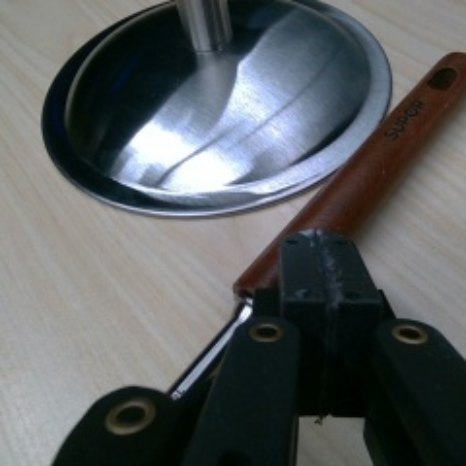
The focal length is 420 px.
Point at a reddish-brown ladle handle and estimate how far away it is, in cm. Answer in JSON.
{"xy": [348, 199], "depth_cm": 10.8}
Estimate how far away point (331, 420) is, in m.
0.097
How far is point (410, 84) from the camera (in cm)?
17.3
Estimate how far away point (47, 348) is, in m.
0.122
